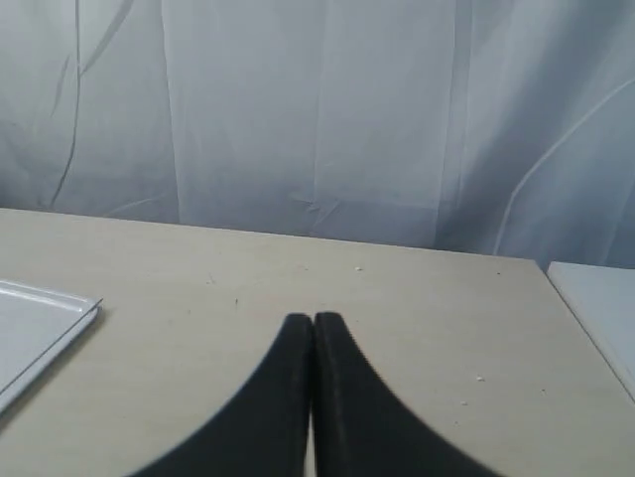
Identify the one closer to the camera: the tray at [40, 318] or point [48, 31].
tray at [40, 318]

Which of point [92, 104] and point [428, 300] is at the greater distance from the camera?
point [92, 104]

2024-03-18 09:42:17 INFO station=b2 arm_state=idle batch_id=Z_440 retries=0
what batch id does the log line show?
Z_440

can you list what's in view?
there's a light tan tabletop, a shallow white tray-like thing on the left, a flat white thing on the right, a pale sheet behind, and the dark gripper at the bottom.

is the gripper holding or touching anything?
nothing that can be seen

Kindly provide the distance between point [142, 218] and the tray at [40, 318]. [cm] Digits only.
39.6

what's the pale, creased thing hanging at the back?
a whitish sheet or curtain

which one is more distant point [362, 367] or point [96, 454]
point [96, 454]

